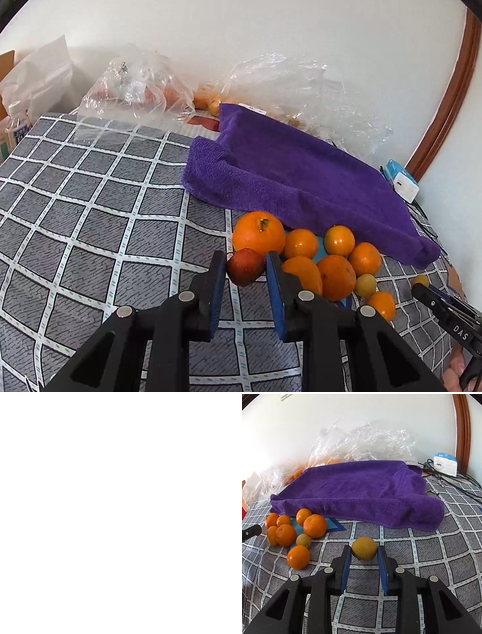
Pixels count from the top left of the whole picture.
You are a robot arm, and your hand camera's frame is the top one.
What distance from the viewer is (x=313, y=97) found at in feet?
1.356

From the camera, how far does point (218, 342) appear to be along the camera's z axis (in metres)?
0.102

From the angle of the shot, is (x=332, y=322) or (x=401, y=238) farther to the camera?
(x=401, y=238)

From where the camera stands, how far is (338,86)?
0.417m

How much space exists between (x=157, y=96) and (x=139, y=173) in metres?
0.149

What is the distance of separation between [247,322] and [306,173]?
0.782 feet

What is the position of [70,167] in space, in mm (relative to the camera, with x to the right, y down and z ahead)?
(-178, -32, 159)

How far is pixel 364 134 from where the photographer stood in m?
0.425

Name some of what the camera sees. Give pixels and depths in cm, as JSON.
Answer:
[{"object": "small red fruit", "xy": [245, 267], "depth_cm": 10.7}, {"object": "big orange", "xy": [258, 233], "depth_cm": 14.5}]

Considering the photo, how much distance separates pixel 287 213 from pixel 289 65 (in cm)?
32.5

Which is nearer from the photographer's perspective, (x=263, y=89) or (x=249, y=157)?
(x=249, y=157)

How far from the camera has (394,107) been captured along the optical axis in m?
0.454

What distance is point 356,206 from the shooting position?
28.3 cm

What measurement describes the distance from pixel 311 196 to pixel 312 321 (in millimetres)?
143

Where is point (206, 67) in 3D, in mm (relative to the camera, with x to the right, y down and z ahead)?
(-79, -292, 398)

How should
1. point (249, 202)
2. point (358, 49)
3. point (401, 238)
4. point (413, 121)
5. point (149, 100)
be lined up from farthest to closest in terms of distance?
1. point (413, 121)
2. point (358, 49)
3. point (149, 100)
4. point (401, 238)
5. point (249, 202)

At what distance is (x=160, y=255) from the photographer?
0.133 m

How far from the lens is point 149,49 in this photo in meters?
0.355
